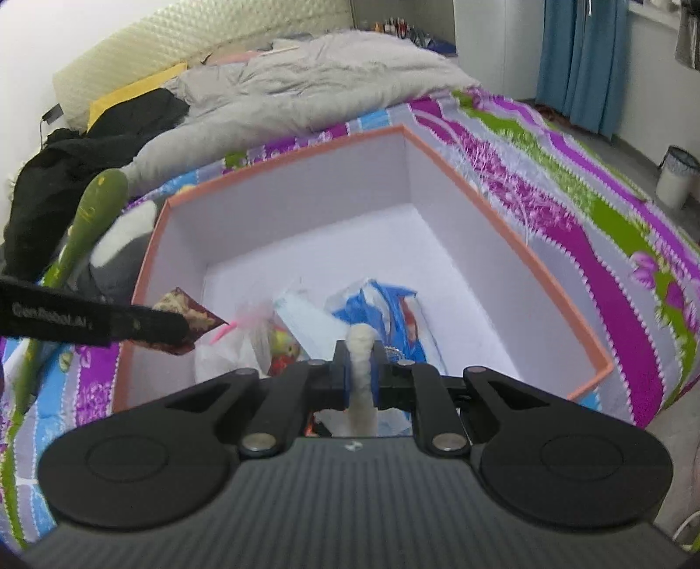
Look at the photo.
The distance from the camera to pixel <578, 393> is 129 mm.
Pixel <165, 59> has a depth from the camera of 1269 mm.
Measured from the camera, pixel <383, 49> sits behind pixel <537, 406> by 831 mm.
Measured from the camera, pixel <271, 251> is 416 mm away.
Of pixel <608, 362> and pixel <244, 202>, the shallower in depth is pixel <608, 362>.
